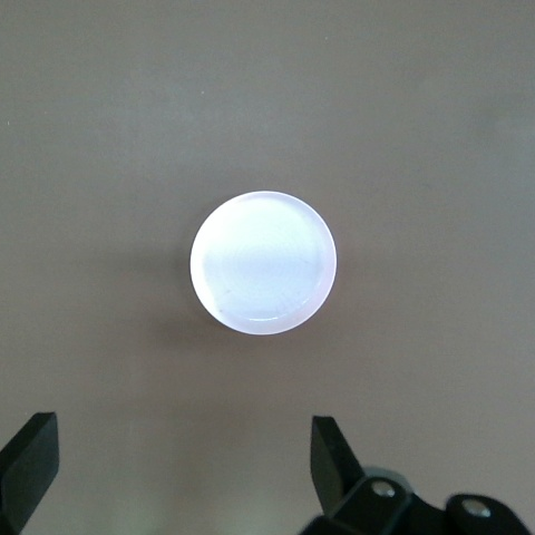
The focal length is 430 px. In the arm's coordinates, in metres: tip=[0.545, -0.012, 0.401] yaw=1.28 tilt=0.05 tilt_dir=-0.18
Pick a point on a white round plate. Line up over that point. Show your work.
White round plate: pixel (264, 261)
Spot straight below the gripper: (203, 263)
Error right in the picture ≈ 0.079 m
Error up in the picture ≈ 0.002 m
Picture right, in the arm's axes = (cos(yaw), sin(yaw)) = (cos(1.28), sin(1.28)) = (0.287, 0.958)
Picture up, in the arm's axes = (-sin(yaw), cos(yaw)) = (-0.958, 0.287)
Move = error right × picture right + error up × picture up = 0.079 × (0.287, 0.958) + 0.002 × (-0.958, 0.287) = (0.021, 0.076) m
New position = tip + move = (0.545, -0.012) + (0.021, 0.076) = (0.566, 0.064) m
Distance to move = √(0.021² + 0.076²) = 0.079 m
Lined up already (within 0.02 m)? 0.079 ≥ 0.02, so no
